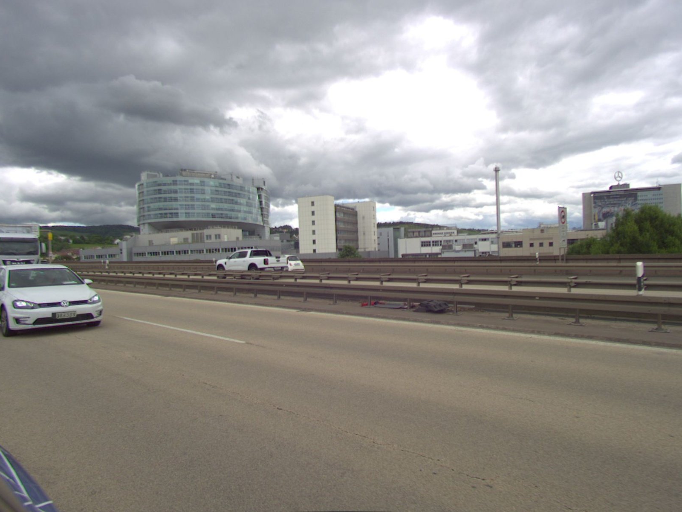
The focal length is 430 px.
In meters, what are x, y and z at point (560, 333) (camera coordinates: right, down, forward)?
(4.03, 1.39, 7.77)

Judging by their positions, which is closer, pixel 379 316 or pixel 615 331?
pixel 615 331

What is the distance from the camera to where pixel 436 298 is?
1008cm

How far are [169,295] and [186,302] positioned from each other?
3559 millimetres

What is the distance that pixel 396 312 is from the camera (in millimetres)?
10708

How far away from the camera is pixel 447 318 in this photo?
373 inches

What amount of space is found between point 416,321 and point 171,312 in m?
7.07

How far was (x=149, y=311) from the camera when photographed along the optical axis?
1249 cm

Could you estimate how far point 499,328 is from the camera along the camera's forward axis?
847cm

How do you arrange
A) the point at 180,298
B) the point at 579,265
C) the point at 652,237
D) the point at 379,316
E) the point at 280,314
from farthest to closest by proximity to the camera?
the point at 652,237 > the point at 579,265 > the point at 180,298 > the point at 280,314 > the point at 379,316

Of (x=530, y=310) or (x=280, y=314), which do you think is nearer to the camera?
(x=530, y=310)

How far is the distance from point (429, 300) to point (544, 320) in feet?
9.47

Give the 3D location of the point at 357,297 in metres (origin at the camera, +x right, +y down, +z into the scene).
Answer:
(0.51, 1.23, 13.07)

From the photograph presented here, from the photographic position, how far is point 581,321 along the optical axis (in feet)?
27.3

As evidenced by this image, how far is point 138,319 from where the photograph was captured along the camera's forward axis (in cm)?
1073

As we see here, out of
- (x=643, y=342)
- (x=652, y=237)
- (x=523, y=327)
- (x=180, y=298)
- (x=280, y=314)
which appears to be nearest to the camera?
(x=643, y=342)

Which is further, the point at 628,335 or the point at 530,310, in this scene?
the point at 530,310

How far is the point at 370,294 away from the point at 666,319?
6.37 m

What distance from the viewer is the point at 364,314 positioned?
35.6 ft

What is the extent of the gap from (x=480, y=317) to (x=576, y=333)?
7.09ft

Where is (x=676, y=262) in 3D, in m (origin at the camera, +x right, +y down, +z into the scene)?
(15.46, 0.28, 19.41)

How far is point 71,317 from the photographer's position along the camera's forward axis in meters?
10.8

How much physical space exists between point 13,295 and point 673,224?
3363 cm
